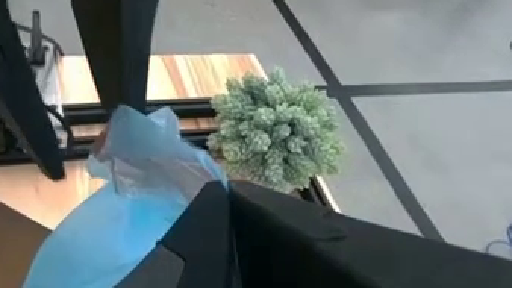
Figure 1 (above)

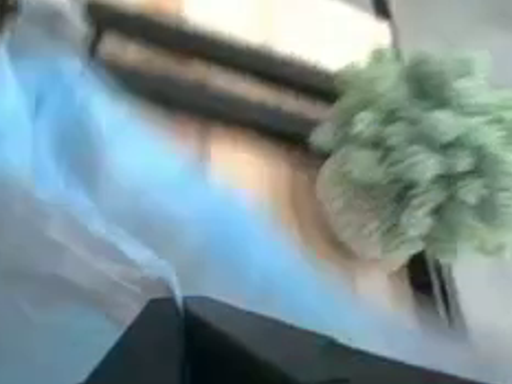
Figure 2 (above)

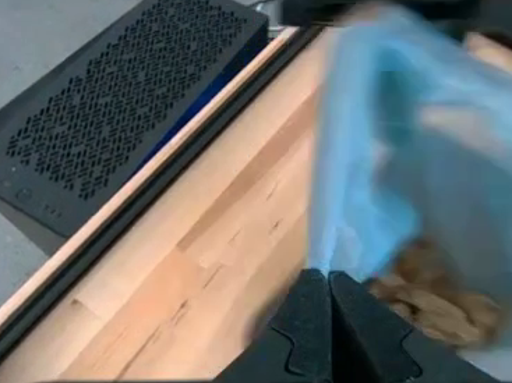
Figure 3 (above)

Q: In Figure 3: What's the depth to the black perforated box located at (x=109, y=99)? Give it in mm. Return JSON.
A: {"value_mm": 844}
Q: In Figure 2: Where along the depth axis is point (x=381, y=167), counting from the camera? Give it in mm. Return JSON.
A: {"value_mm": 466}
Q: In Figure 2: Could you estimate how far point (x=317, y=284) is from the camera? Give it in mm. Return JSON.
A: {"value_mm": 527}
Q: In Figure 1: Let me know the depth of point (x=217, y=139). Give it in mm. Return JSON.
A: {"value_mm": 549}
